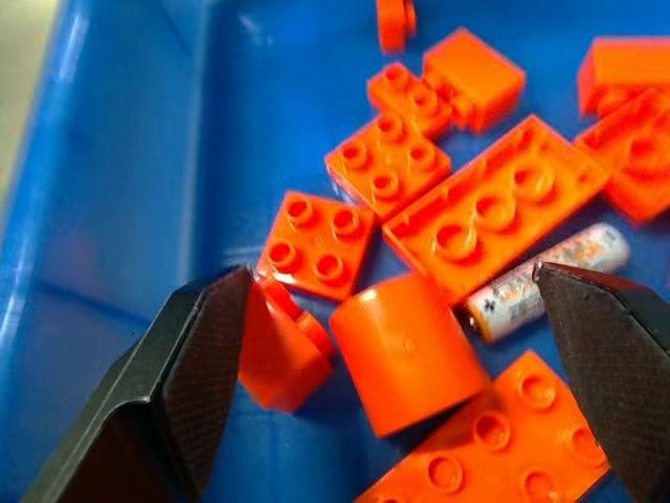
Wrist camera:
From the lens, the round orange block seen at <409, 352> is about 4 inches away.
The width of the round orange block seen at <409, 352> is 1 inch.
